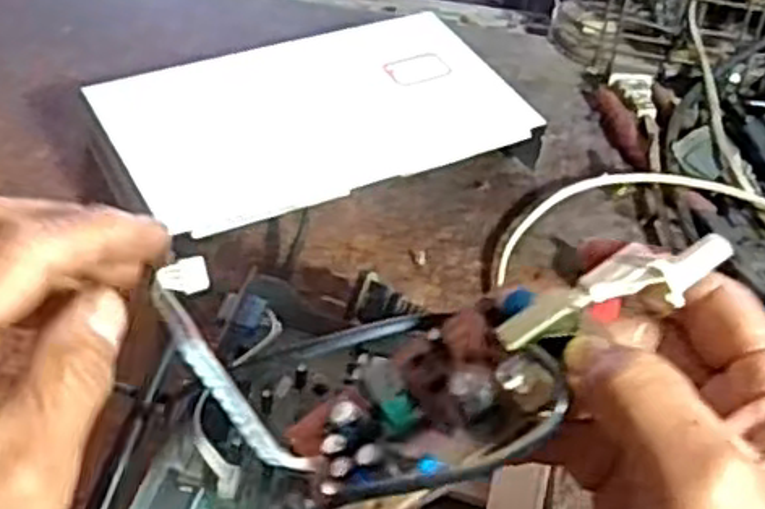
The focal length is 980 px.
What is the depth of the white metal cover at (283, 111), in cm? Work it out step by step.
Edges: (112, 191), (522, 96)
True span: about 23.4 cm
Span in pixels = sqrt((522 - 112)^2 + (191 - 96)^2) = 421 px
Distance = focal length * true span / span in pixels = 980 * 23.4 / 421 = 54.5 cm
